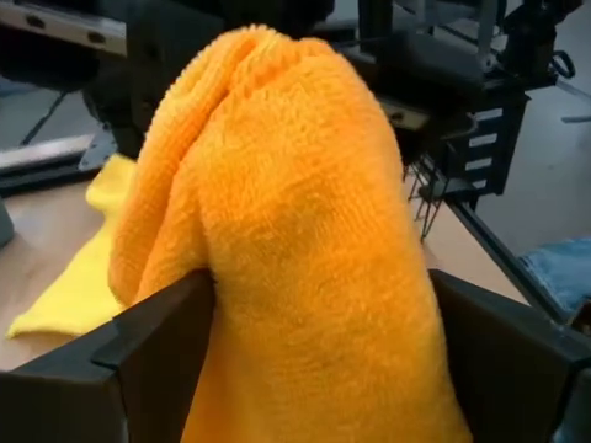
Question: Is it the case that the surface at column 200, row 65 is closer to the camera than the surface at column 550, row 166? True or false?
Answer: true

Question: Is it the case that the surface at column 509, row 309 is closer to the camera than the surface at column 462, row 103? True or false?
Answer: true

Question: Is it the case that the surface at column 502, row 335 is closer to the camera than the surface at column 534, row 135? True or false?
Answer: true

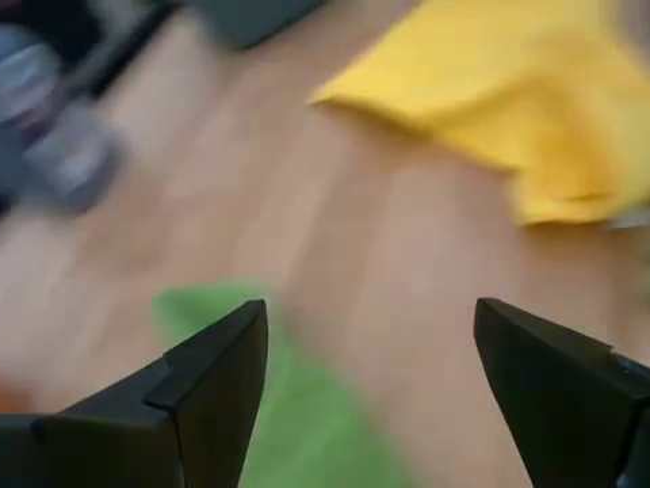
Question: Is it the case that the surface at column 23, row 302 is closer to the camera than the surface at column 601, row 273? True or false?
Answer: false

Question: Is it the case that the surface at column 513, row 56 is closer to the camera than the surface at column 247, row 286? True or false?
Answer: false

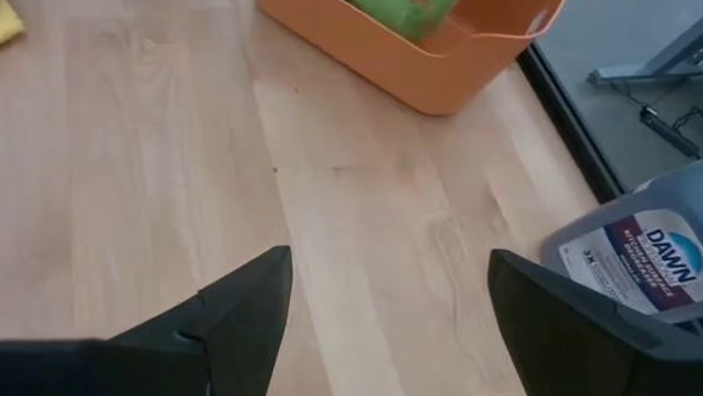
Question: Is it the case that the surface at column 206, row 232 is closer to the camera than the surface at column 224, row 29? True or false?
Answer: true

Question: Is it the case that the surface at column 457, row 95 is closer to the camera than the surface at column 329, row 263? True or false?
Answer: false

